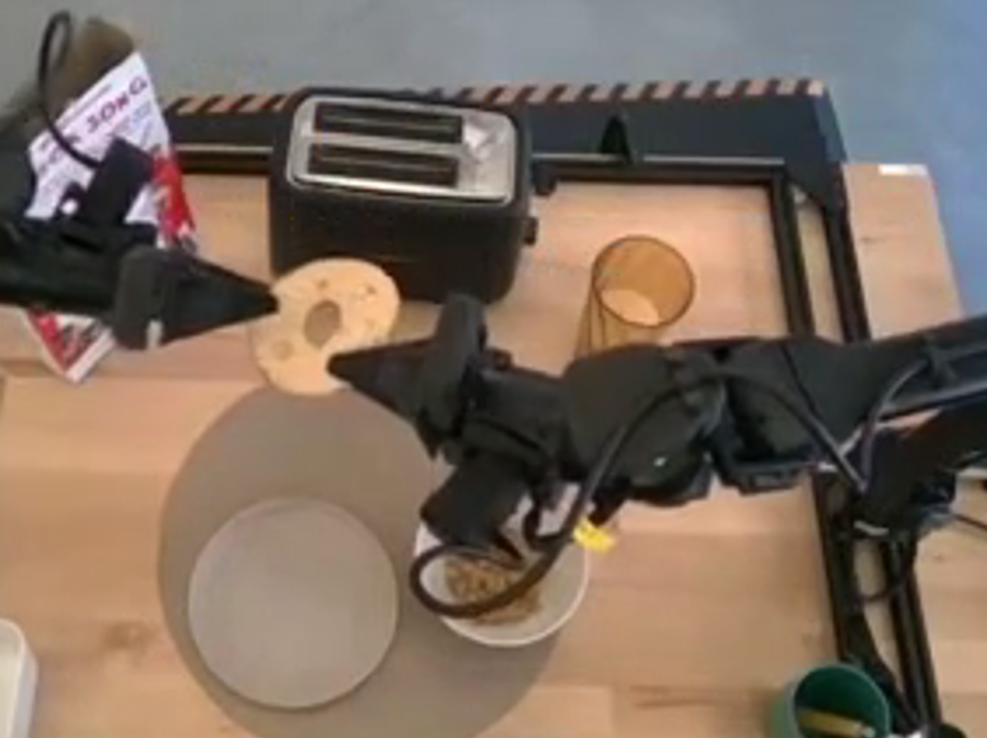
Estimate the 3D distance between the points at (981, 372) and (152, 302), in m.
0.452
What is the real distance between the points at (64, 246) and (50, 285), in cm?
2.4
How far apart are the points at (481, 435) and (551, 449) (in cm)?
3.8
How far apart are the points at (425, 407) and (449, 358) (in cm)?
3.1
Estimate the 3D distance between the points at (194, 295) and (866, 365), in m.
0.379
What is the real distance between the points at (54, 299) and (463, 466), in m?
0.262
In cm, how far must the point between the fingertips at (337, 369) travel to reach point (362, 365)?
2.0
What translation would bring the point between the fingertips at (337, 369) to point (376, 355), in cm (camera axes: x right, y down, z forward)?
2.3, -0.9, -1.5
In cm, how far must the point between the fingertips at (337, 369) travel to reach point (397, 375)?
4.4
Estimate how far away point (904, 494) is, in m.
0.894
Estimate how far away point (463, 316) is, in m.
0.571
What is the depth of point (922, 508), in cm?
89.6
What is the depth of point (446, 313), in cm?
57.4
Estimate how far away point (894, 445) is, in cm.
89.6
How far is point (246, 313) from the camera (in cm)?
67.5
